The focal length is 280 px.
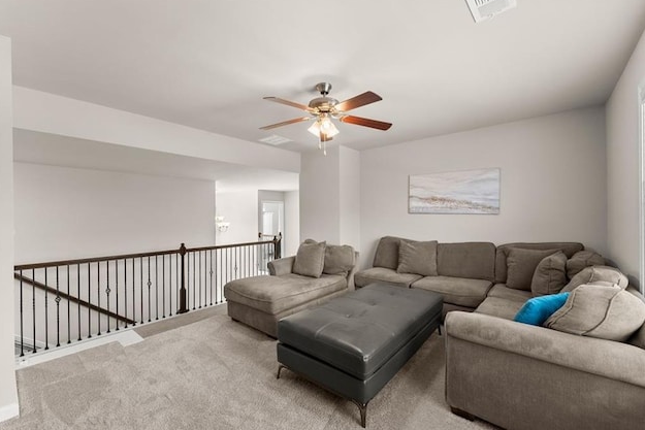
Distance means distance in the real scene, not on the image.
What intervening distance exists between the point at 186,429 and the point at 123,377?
920mm

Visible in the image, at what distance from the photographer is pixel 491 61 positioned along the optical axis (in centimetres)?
203

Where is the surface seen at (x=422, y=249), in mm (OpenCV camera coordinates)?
(1395, 471, 3852)

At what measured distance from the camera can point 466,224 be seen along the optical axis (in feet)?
12.5

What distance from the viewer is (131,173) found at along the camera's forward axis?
4.78m

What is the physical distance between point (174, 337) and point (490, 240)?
3937mm

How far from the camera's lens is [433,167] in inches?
160

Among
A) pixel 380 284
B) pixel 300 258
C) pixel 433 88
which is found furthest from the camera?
pixel 300 258

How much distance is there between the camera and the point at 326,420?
178 cm

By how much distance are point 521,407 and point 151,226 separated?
5.57m

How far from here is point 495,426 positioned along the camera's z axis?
67.7 inches

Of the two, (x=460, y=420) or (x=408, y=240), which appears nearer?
(x=460, y=420)

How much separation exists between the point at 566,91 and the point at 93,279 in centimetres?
656

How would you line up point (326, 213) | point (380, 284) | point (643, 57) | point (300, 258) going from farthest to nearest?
point (326, 213) > point (300, 258) > point (380, 284) > point (643, 57)

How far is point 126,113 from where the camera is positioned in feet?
9.67

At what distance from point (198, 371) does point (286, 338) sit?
865mm

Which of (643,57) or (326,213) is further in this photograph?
(326,213)

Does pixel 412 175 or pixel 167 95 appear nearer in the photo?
pixel 167 95

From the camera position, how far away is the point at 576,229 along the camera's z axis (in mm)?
3088

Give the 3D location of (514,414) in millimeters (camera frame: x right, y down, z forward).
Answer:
(1090, 1128, 1576)

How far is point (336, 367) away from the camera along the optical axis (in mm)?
1845

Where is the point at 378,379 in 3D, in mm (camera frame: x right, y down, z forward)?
(364, 1072, 1811)

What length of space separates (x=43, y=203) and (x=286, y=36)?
4.50 m
